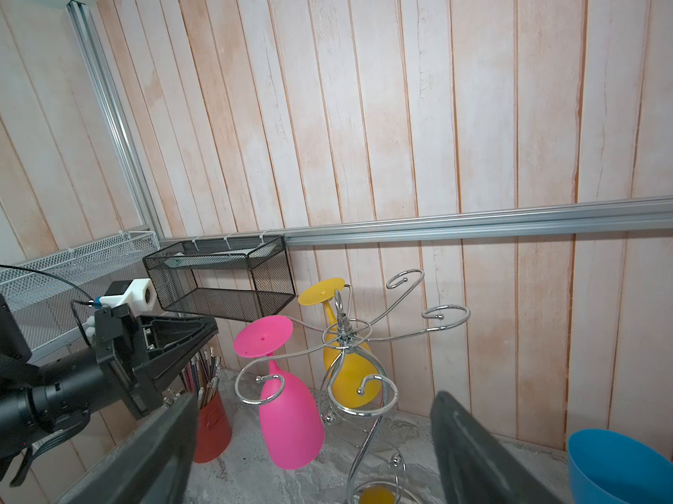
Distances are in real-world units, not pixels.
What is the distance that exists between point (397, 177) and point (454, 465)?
0.454m

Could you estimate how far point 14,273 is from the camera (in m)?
0.486

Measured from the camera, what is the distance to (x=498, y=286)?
0.486 m

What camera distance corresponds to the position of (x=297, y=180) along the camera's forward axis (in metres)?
0.575

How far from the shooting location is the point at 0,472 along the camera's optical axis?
0.719ft

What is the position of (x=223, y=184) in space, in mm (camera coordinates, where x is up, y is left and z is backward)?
(151, 271, -649)

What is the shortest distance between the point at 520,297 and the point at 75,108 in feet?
3.312

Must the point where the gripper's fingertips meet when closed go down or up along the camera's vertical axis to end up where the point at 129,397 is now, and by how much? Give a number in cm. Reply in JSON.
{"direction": "down", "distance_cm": 7.9}

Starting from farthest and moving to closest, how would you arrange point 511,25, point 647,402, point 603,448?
point 647,402, point 511,25, point 603,448

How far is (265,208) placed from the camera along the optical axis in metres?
0.627

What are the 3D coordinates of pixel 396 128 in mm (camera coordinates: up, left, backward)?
(193, -96, -474)

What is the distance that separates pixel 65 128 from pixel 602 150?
1005 mm

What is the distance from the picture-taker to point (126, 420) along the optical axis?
70.7cm

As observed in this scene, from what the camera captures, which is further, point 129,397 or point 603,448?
point 603,448

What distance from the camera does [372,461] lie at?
51.9 centimetres

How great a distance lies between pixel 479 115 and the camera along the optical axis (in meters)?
0.423

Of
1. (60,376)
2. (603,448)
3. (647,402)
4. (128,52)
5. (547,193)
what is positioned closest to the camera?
(60,376)

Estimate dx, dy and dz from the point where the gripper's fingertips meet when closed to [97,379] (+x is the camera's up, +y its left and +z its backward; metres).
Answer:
(-0.059, 0.205, -0.142)

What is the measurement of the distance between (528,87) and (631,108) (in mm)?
109

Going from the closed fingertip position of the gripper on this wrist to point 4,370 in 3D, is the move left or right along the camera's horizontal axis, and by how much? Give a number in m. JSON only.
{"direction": "left", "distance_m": 0.257}

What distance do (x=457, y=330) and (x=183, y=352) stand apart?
457 mm

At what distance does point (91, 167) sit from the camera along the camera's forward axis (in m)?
0.648

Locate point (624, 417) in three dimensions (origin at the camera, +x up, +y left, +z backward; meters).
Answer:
(-0.233, -0.432, -0.468)

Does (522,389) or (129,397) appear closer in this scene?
(129,397)

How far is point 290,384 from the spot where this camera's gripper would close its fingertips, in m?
0.332

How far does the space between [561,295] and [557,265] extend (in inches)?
1.75

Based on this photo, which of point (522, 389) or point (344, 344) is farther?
point (522, 389)
